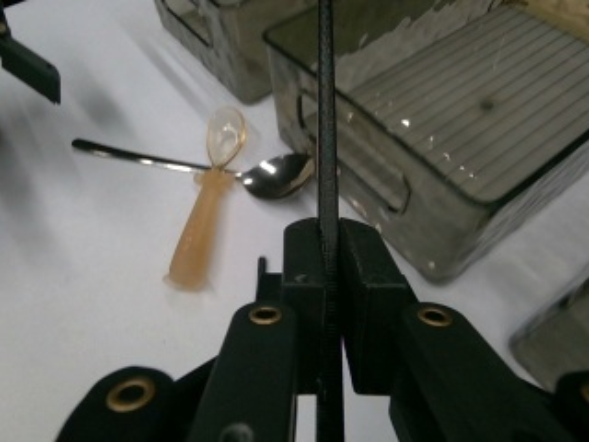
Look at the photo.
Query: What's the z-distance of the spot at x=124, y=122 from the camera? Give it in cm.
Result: I'd say 30.2 centimetres.
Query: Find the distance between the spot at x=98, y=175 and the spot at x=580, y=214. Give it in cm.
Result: Close to 30.4 centimetres.
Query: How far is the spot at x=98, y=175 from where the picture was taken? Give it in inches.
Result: The depth is 10.8 inches.
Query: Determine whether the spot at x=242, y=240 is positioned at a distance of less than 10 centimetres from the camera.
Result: No
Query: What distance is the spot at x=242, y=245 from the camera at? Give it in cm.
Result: 23.5 centimetres or so.
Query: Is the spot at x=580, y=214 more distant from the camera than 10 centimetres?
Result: Yes
